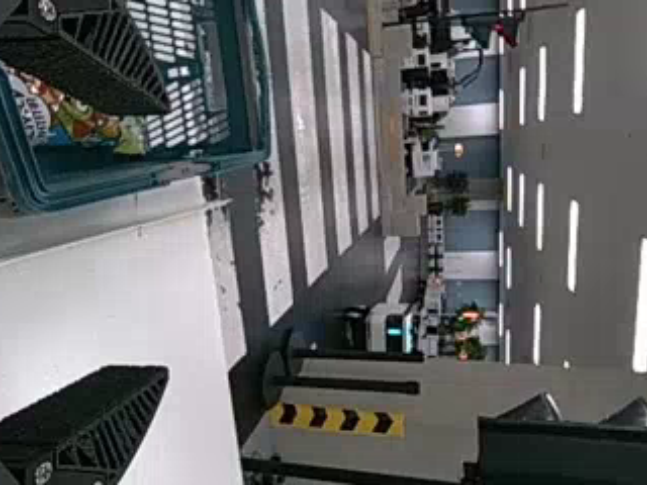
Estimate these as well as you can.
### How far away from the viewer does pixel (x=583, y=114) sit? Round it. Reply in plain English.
Judging by eye, pixel (x=583, y=114) is 5.3 metres from the camera.

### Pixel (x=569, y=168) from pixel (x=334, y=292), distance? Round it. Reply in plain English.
From pixel (x=569, y=168) to pixel (x=334, y=292) it is 4.1 metres.

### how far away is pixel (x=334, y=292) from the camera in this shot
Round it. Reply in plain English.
The estimated depth of pixel (x=334, y=292) from the camera is 4.1 metres.

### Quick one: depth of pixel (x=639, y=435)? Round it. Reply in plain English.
Seen from the camera, pixel (x=639, y=435) lies at a depth of 1.5 metres.

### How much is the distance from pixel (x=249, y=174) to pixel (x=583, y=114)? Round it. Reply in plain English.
The distance of pixel (x=249, y=174) from pixel (x=583, y=114) is about 4.8 metres.

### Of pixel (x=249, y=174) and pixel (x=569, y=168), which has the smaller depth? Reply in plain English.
Of pixel (x=249, y=174) and pixel (x=569, y=168), the shallower in depth is pixel (x=249, y=174).

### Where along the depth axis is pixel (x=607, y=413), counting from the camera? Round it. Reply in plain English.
Looking through the camera, pixel (x=607, y=413) is about 2.3 metres away.

